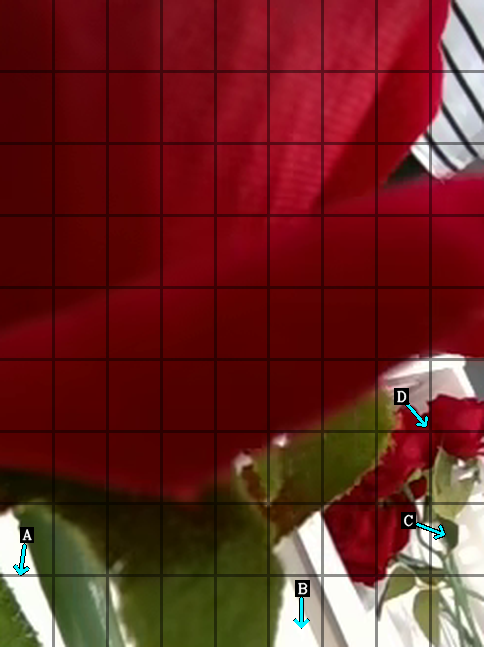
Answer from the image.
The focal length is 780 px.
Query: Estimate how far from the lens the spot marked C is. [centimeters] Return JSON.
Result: {"estimate_cm": 78.0}
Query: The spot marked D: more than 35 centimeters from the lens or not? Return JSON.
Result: {"estimate": true}
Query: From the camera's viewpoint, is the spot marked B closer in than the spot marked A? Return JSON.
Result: {"estimate": false}
